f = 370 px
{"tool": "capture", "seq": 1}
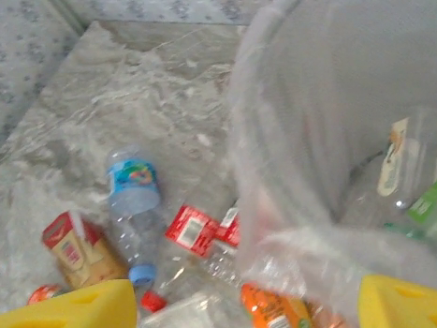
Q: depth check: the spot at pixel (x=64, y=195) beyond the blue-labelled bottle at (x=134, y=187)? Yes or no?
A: Yes
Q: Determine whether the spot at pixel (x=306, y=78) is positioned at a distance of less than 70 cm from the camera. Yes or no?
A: Yes
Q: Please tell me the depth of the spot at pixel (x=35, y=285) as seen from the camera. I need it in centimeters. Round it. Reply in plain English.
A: Estimated at 56 cm.
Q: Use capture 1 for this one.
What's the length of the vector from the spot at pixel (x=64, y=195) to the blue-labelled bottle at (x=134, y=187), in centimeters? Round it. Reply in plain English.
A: That's roughly 19 cm.
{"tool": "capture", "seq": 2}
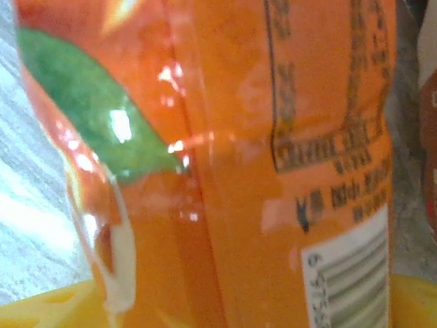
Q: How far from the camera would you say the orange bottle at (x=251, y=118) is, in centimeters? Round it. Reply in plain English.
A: The orange bottle at (x=251, y=118) sits about 5 cm away.
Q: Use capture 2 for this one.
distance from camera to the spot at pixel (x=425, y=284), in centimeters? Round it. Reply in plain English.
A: 8 cm or so.
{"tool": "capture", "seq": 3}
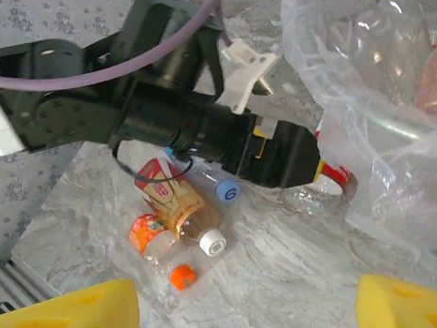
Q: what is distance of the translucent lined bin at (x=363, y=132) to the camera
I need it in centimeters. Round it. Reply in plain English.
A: Its depth is about 14 cm.
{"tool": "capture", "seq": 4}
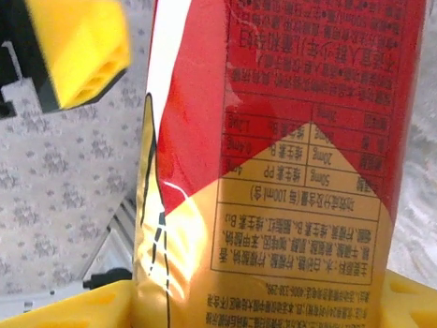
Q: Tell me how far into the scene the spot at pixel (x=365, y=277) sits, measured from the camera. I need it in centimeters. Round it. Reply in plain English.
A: Depth: 7 cm.
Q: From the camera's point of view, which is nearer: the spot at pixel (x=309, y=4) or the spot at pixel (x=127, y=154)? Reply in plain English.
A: Closer: the spot at pixel (x=309, y=4)
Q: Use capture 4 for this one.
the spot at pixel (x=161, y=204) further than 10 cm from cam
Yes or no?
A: No
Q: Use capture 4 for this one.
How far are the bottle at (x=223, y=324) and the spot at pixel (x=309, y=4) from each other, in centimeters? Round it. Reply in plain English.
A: Roughly 6 cm in a straight line.
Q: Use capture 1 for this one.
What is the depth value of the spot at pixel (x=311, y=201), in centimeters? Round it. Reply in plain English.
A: I'd say 17 cm.
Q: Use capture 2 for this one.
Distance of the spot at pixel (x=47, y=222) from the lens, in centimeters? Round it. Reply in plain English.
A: Close to 11 cm.
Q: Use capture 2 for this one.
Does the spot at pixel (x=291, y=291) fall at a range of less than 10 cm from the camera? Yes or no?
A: Yes
